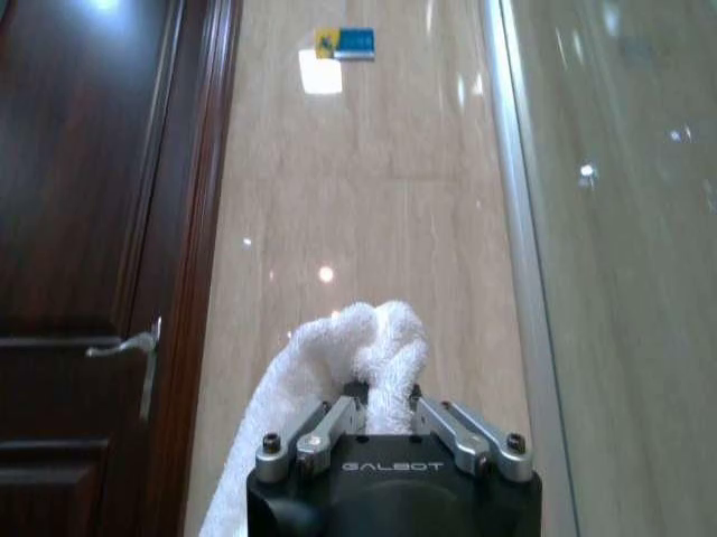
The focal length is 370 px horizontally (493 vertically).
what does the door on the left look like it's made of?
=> dark, glossy wood
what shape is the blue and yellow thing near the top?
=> It's a small horizontal rectangle.
depth check: pixel (557, 474) vs pixel (188, 294), which is farther
Answer in a sentence.
=> Pixel (188, 294) is further away.
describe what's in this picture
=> A black and silver gripper holds a white fluffy towel in front of a shiny beige surface, with a dark brown door on the left and a small blue and yellow item near the top.
For my depth test, please say which of the towel located at (335, 369) and pixel (225, 85) is the farther object. Answer in a sentence.
=> Pixel (225, 85) is farther.
I'd like to know which is nearer the camera: pixel (29, 415) or pixel (124, 124). Tell me briefly.
=> Looks like pixel (29, 415).
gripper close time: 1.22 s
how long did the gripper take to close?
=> It took 1.22 s to close.
Is pixel (342, 264) at less than 0.3 m from the camera? (yes/no)
=> no
